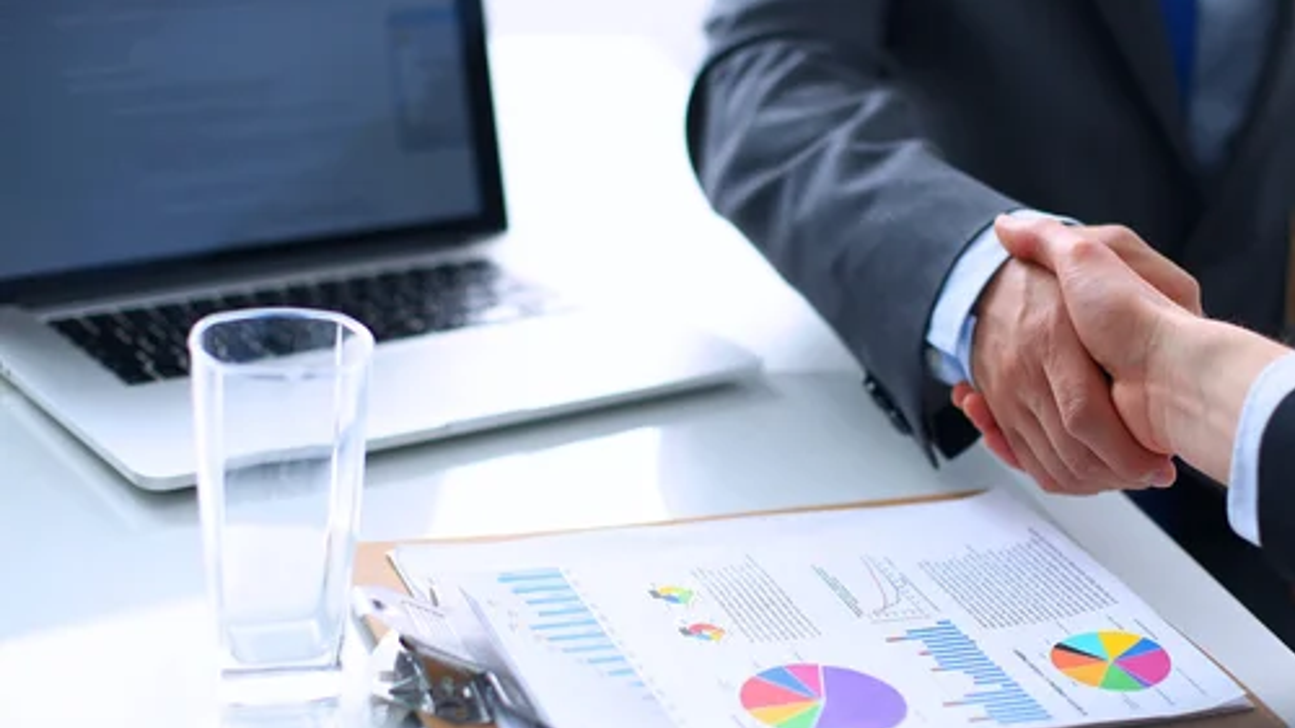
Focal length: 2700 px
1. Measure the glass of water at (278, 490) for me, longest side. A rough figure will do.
close to 14 cm
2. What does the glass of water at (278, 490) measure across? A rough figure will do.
Something like 6 cm.
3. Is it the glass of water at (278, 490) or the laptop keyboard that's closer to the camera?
The glass of water is in front.
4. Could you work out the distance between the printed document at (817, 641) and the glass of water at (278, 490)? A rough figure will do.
Estimated: 20 cm.
